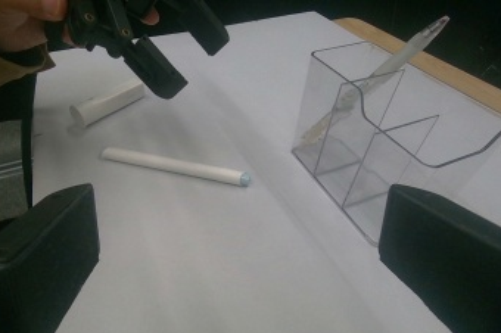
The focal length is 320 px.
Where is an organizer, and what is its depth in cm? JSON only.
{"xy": [410, 134], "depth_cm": 22.8}
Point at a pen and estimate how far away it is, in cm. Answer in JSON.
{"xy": [425, 36], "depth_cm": 22.3}
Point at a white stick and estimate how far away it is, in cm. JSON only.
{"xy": [233, 177], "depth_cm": 28.3}
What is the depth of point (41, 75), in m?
0.433
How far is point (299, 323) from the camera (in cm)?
20.5
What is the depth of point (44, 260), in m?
0.065
